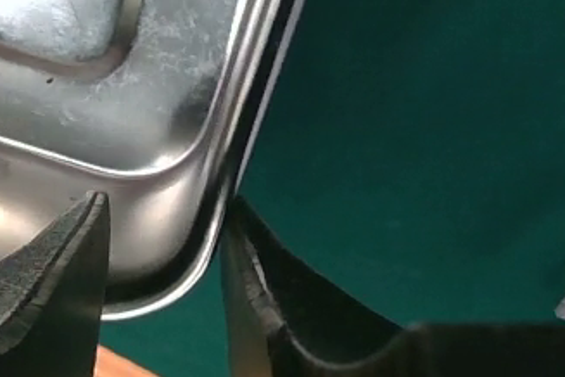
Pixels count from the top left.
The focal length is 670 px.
So is the green cloth at <529, 0> left of the fingers, or right of them?

right

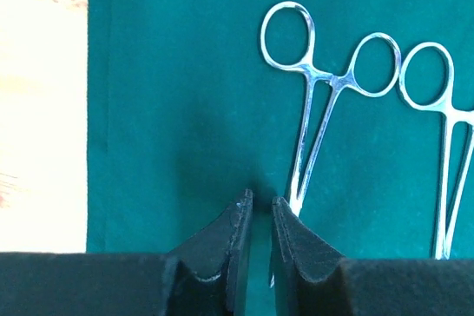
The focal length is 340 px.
So is the scissors at <452, 115> left of the fingers, or right of them?

right

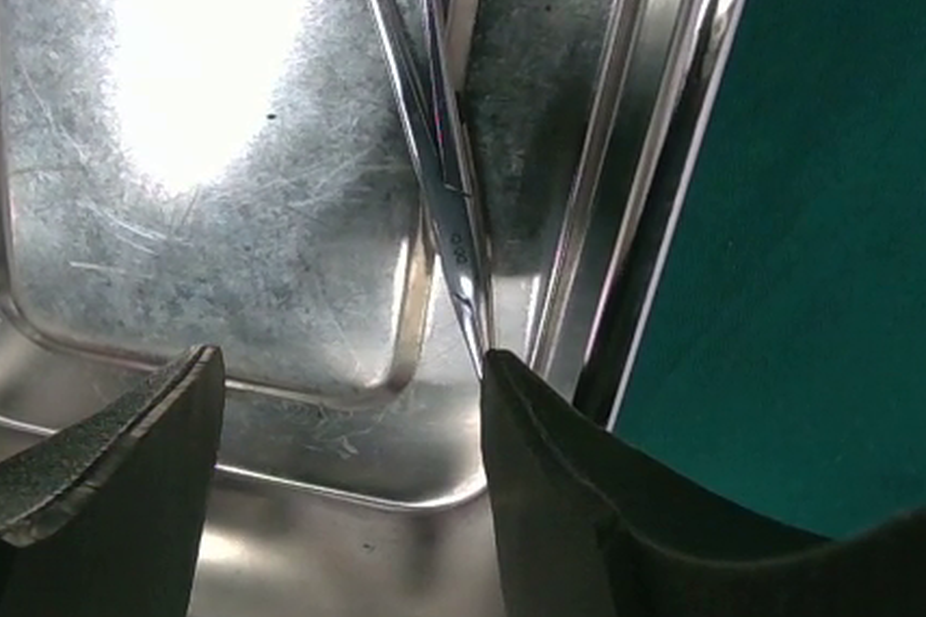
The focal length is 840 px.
So is the green cloth at <864, 332> left of the fingers, or right of them?

right

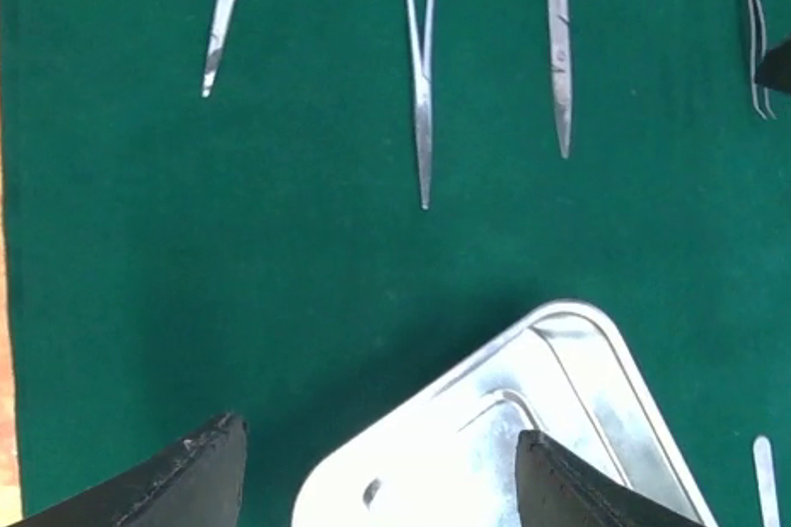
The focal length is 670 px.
So is the green cloth at <227, 251> left of the fingers, or right of them?

left

